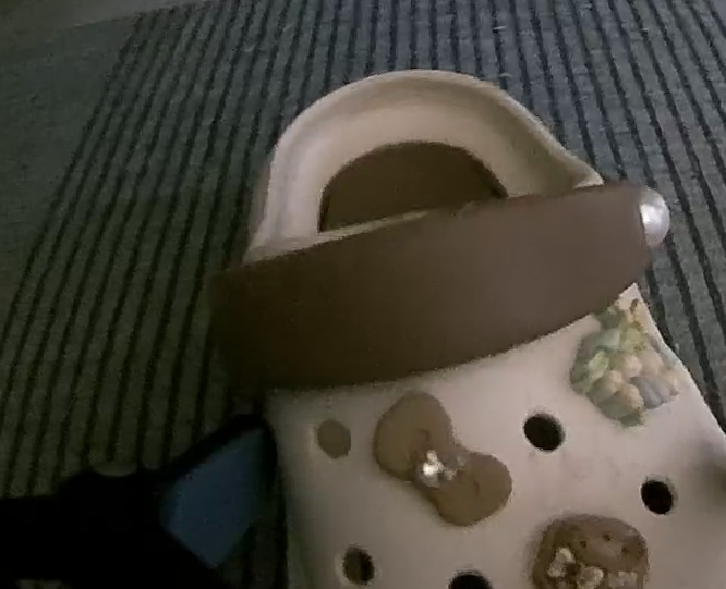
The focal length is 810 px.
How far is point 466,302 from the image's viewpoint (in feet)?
0.40

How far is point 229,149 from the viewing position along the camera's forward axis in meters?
0.30

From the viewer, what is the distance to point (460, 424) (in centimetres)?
12.2

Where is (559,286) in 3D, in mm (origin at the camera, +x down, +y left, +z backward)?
(-1, -31, -125)

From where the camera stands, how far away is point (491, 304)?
12.2cm

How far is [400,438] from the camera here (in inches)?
4.74

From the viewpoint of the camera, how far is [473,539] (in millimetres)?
115

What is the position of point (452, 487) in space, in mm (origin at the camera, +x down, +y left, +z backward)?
(29, -13, -117)

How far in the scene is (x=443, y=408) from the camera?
0.402 ft

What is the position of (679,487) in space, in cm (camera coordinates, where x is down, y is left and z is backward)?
(3.2, -5.0, -12.0)

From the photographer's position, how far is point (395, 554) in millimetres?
115

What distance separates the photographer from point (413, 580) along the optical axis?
0.371 feet
